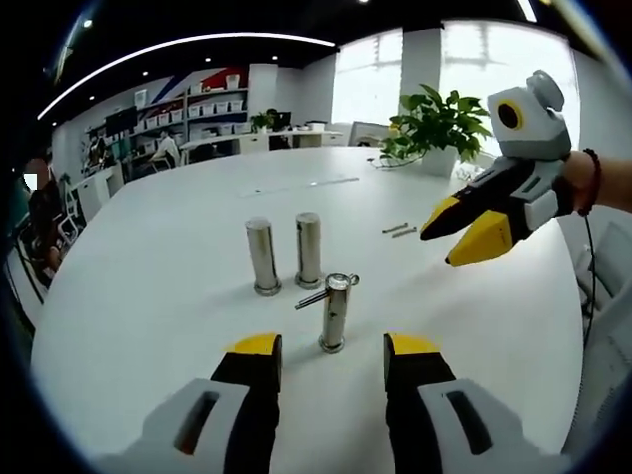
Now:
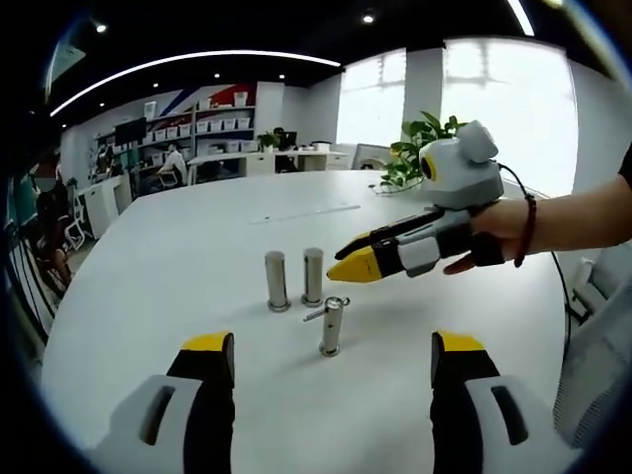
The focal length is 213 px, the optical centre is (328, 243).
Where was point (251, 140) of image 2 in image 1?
[244, 122]
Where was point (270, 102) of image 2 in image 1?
[263, 84]
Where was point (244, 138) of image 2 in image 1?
[237, 121]
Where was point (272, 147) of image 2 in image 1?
[266, 128]
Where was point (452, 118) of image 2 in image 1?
[454, 93]
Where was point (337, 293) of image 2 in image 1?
[339, 269]
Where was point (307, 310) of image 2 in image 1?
[302, 293]
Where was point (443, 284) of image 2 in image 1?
hidden
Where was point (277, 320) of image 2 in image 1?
[266, 306]
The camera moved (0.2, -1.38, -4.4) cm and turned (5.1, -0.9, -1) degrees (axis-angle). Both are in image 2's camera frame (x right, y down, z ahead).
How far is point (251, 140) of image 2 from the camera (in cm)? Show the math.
Same point in image 1: (244, 122)
Lens distortion: too large to triangulate
Depth ≈ 444.5 cm
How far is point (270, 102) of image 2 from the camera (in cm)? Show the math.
Same point in image 1: (263, 84)
Lens distortion: too large to triangulate
Depth ≈ 436.8 cm
